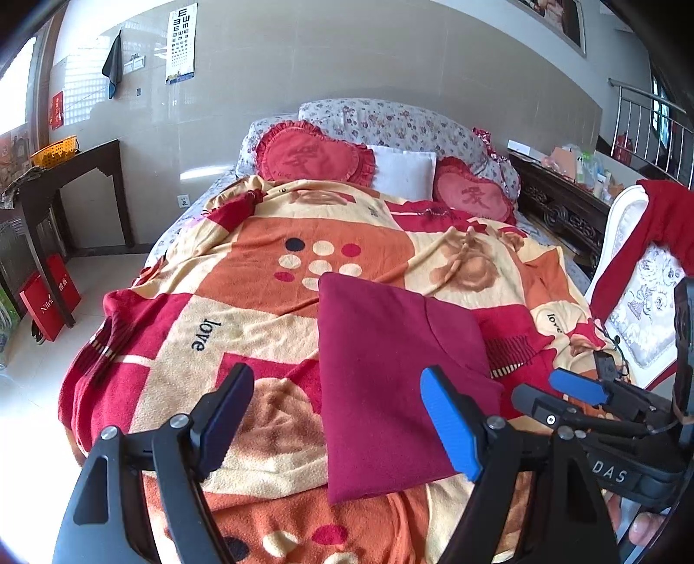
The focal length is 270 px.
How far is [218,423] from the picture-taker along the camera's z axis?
7.6 centimetres

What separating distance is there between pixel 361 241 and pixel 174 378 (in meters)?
0.38

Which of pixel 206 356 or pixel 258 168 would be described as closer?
pixel 206 356

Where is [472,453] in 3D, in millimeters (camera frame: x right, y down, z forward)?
(43, 49, 64)

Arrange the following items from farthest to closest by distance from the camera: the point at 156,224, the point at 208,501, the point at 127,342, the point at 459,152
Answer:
the point at 156,224 > the point at 459,152 > the point at 127,342 > the point at 208,501

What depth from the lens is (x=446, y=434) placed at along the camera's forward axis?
0.273 ft

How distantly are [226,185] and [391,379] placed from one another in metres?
0.98

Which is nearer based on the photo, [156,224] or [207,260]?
[207,260]

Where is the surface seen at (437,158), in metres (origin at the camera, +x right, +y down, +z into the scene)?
(0.436, -0.590, 0.969)

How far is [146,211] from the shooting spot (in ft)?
4.50

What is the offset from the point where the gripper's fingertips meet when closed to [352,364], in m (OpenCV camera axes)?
(0.017, 0.031, 0.121)

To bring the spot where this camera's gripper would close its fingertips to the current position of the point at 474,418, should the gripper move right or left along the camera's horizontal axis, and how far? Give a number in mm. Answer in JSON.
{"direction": "right", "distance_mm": 48}

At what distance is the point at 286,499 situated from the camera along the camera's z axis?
0.18 m

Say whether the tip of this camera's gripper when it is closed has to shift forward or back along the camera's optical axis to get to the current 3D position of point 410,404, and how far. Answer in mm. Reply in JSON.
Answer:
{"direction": "forward", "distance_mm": 94}

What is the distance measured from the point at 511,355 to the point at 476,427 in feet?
1.15

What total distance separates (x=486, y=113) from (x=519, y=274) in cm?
127.5

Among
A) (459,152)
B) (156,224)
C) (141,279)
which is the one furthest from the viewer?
(156,224)

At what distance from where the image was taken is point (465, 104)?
107.1 centimetres

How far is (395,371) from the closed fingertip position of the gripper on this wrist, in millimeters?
140

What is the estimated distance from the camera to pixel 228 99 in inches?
40.37

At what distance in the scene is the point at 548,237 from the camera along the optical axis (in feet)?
3.07

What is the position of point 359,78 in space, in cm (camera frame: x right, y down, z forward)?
(12.4, -109.9, 100.3)

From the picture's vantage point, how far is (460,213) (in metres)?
0.70

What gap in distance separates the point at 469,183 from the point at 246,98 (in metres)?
1.17

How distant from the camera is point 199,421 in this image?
0.239ft

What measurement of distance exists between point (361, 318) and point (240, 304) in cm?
18.0

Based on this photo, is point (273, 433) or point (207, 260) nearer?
point (273, 433)
